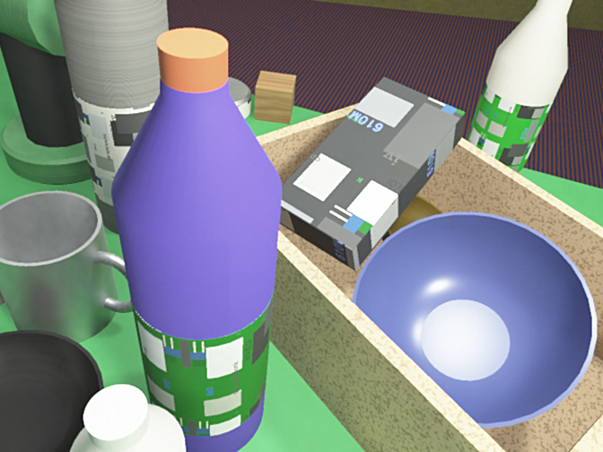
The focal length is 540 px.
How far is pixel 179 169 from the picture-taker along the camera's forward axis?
25.1 cm

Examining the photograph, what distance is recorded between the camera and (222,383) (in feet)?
1.139

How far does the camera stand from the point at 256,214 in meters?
0.270

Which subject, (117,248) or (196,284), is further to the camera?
(117,248)

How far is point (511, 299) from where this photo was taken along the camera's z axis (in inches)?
18.65

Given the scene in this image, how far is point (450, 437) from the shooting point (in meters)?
0.330

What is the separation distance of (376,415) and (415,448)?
3.7 centimetres

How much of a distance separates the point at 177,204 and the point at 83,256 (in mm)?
211

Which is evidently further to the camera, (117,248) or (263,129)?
(263,129)

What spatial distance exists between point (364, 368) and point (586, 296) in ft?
0.594

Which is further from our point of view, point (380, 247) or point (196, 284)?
point (380, 247)

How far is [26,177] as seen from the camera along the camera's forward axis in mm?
628

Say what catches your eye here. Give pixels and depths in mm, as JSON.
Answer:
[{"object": "cube", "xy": [275, 97], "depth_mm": 749}, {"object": "bowl", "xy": [483, 312], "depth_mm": 478}, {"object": "box", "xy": [369, 170], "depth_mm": 468}, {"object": "mug", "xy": [61, 283], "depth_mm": 431}]

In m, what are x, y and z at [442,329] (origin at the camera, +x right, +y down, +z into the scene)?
(0.126, 0.092, 0.477)

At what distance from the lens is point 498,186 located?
1.756 ft

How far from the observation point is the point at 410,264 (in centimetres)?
49.0

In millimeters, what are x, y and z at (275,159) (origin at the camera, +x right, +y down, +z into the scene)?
(-25, -67, 548)

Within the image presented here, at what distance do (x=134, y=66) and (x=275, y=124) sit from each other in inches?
12.99
